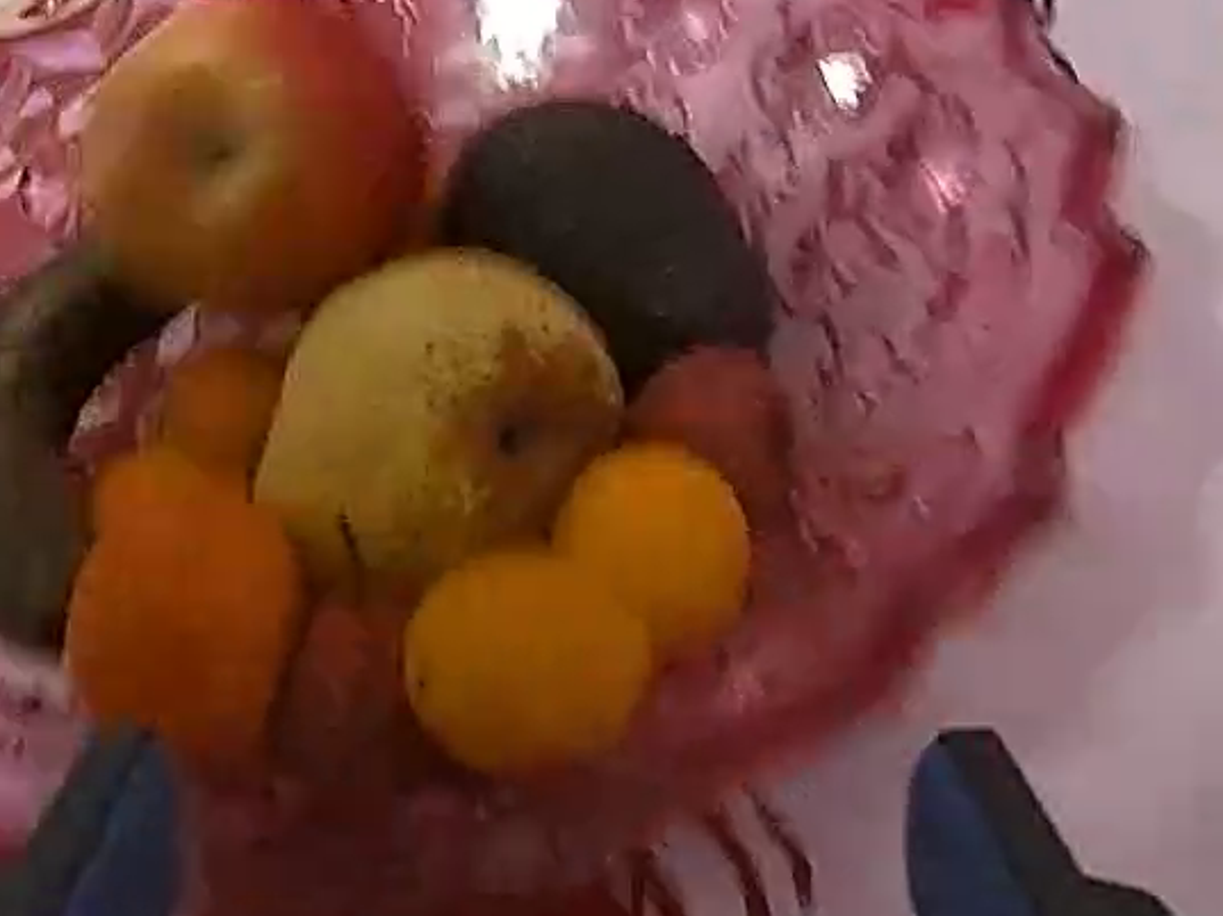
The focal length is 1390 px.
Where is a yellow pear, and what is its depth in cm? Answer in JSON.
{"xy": [436, 415], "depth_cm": 22.4}
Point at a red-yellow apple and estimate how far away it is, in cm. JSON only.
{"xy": [249, 146], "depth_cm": 25.4}
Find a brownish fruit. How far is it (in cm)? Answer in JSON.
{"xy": [3, 450], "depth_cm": 24.9}
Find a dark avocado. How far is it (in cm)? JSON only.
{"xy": [606, 210], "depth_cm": 26.8}
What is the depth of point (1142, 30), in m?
0.360
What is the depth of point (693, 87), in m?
0.328
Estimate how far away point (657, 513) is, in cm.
21.7
